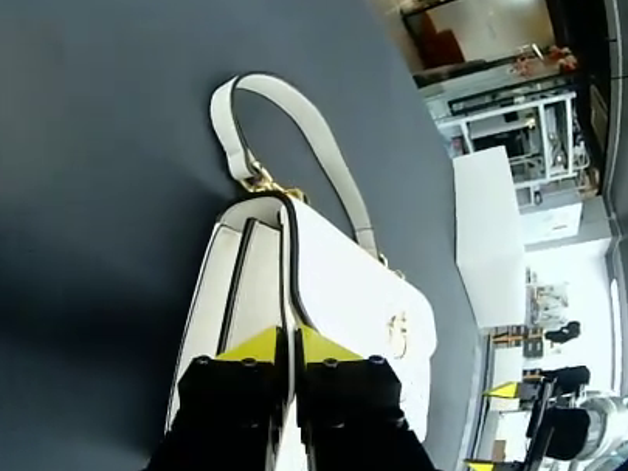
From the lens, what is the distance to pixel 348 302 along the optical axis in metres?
0.15

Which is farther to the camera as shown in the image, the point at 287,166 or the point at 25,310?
the point at 287,166

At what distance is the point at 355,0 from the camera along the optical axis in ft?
1.37

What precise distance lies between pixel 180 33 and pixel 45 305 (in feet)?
0.53

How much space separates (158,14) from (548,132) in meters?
4.22

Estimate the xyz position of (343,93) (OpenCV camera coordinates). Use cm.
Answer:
(3.2, -14.4, 31.3)

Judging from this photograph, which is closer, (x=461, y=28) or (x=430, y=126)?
(x=430, y=126)

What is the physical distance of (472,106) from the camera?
3189 mm

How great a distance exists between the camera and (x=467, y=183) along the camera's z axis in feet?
2.38

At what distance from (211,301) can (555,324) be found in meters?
6.11

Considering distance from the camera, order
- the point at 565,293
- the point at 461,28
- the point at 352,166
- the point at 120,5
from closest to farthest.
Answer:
the point at 120,5, the point at 352,166, the point at 461,28, the point at 565,293

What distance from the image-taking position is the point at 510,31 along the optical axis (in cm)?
330.0

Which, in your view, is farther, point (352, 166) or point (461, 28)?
point (461, 28)

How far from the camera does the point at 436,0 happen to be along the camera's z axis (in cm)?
360.9

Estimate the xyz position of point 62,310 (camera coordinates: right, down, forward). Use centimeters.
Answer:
(-9.5, 3.1, 9.7)

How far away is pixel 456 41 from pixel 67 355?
195.94 inches

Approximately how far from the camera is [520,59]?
2.64 meters

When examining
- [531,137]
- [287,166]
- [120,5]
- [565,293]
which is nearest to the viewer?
[120,5]

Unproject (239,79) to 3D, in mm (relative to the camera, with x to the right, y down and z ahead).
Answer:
(-44, -94, 178)

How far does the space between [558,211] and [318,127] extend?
5.05 meters

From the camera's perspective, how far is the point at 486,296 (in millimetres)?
688

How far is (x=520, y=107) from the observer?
2704mm

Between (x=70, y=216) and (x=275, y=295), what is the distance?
0.294ft
